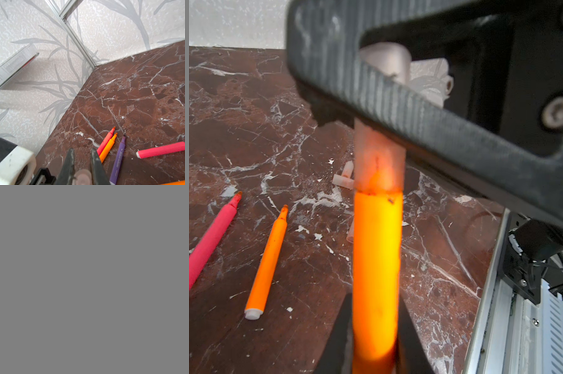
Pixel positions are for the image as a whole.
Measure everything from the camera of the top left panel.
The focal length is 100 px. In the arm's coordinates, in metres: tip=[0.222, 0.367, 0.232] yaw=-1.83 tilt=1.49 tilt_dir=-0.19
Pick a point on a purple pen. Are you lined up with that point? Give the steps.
Purple pen: pixel (119, 156)
Where the gripper would land if lowered vertically: (79, 152)
Gap right in the picture ≈ -0.038 m (as if seen from straight overhead; perspective puts the point's pixel right of the landing spot)
Gap up in the picture ≈ 0.092 m (as if seen from straight overhead; perspective puts the point's pixel below the landing spot)
Picture right, in the arm's axes = (cos(yaw), sin(yaw)) = (cos(-1.83), sin(-1.83)) = (-0.256, -0.967)
Picture up, in the arm's axes = (-sin(yaw), cos(yaw)) = (0.967, -0.256)
Move = gap right × picture right + gap up × picture up = -0.038 × (-0.256, -0.967) + 0.092 × (0.967, -0.256) = (0.099, 0.013) m
Target = tip + move = (0.222, 0.367) + (0.099, 0.013) = (0.321, 0.380) m
Distance to move = √(0.099² + 0.013²) = 0.100 m
Lined up (within 0.02 m)? 0.100 ≥ 0.02, so no
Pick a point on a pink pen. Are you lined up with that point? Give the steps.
Pink pen: pixel (168, 148)
Where the gripper would land if lowered vertically: (79, 152)
Gap right in the picture ≈ 0.074 m
Gap up in the picture ≈ 0.073 m
Picture right, in the arm's axes = (cos(yaw), sin(yaw)) = (cos(-1.83), sin(-1.83)) = (-0.256, -0.967)
Picture up, in the arm's axes = (-sin(yaw), cos(yaw)) = (0.967, -0.256)
Move = gap right × picture right + gap up × picture up = 0.074 × (-0.256, -0.967) + 0.073 × (0.967, -0.256) = (0.052, -0.090) m
Target = tip + move = (0.222, 0.367) + (0.052, -0.090) = (0.274, 0.277) m
Distance to move = √(0.052² + (-0.090)²) = 0.104 m
Lined up (within 0.02 m)? 0.104 ≥ 0.02, so no
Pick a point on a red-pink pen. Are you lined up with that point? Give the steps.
Red-pink pen: pixel (106, 140)
Where the gripper would land if lowered vertically: (79, 152)
Gap right in the picture ≈ -0.062 m (as if seen from straight overhead; perspective puts the point's pixel right of the landing spot)
Gap up in the picture ≈ 0.146 m
Picture right, in the arm's axes = (cos(yaw), sin(yaw)) = (cos(-1.83), sin(-1.83)) = (-0.256, -0.967)
Picture up, in the arm's axes = (-sin(yaw), cos(yaw)) = (0.967, -0.256)
Move = gap right × picture right + gap up × picture up = -0.062 × (-0.256, -0.967) + 0.146 × (0.967, -0.256) = (0.157, 0.023) m
Target = tip + move = (0.222, 0.367) + (0.157, 0.023) = (0.379, 0.390) m
Distance to move = √(0.157² + 0.023²) = 0.159 m
Lined up (within 0.02 m)? 0.159 ≥ 0.02, so no
